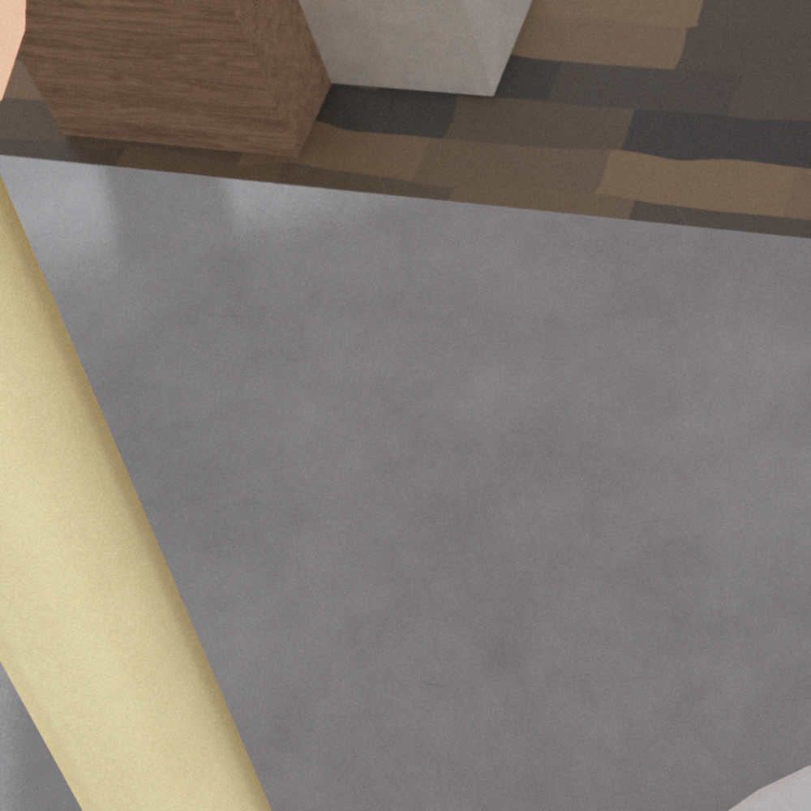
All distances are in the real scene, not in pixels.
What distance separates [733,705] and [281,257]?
303mm

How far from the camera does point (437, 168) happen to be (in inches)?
84.45

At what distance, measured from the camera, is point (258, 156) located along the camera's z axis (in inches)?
87.42

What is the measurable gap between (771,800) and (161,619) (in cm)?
33.0

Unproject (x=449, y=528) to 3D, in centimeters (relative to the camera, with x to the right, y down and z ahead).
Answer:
(1.7, 4.8, 81.4)

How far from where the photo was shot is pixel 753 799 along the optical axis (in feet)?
2.284

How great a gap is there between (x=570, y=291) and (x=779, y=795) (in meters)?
0.254

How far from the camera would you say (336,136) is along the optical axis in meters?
2.208

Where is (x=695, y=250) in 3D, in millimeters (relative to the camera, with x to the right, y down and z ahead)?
(121, -65, 863)

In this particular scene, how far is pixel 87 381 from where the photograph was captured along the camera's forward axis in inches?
15.47

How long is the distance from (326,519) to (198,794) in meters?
0.370

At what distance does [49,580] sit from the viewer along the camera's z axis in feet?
1.314

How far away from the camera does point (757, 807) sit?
69.5 cm

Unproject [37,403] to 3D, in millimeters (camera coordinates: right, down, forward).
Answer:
(-66, 0, 373)

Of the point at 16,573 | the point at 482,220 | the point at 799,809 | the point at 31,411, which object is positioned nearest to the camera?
the point at 31,411

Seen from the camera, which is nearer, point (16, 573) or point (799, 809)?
point (16, 573)

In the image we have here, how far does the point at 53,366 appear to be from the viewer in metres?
0.375

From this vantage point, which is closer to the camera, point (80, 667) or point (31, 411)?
point (31, 411)

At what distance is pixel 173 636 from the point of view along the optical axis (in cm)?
43.6

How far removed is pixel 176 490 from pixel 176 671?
1.386 ft

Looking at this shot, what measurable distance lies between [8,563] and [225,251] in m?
0.545

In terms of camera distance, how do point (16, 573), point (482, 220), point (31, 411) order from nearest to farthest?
point (31, 411) → point (16, 573) → point (482, 220)

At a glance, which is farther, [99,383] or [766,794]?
[99,383]
